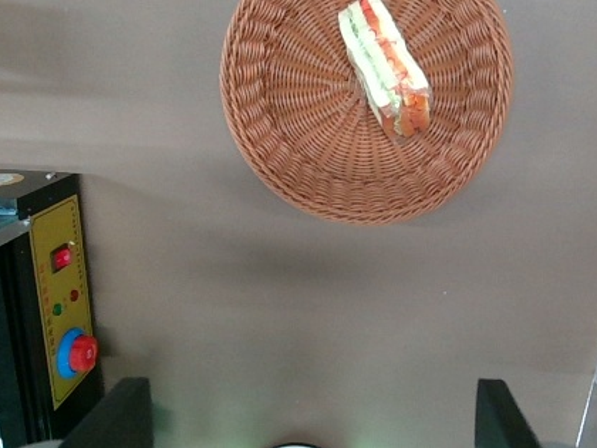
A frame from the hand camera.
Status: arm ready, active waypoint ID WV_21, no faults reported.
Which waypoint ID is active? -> WV_21
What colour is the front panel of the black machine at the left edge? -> The front panel is yellow.
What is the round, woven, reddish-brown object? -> A wicker basket
I need to know which of the sandwich seen at (x=384, y=68) and the basket seen at (x=286, y=104) is farther from the camera. -> The farther one is the basket.
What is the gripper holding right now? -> Nothing
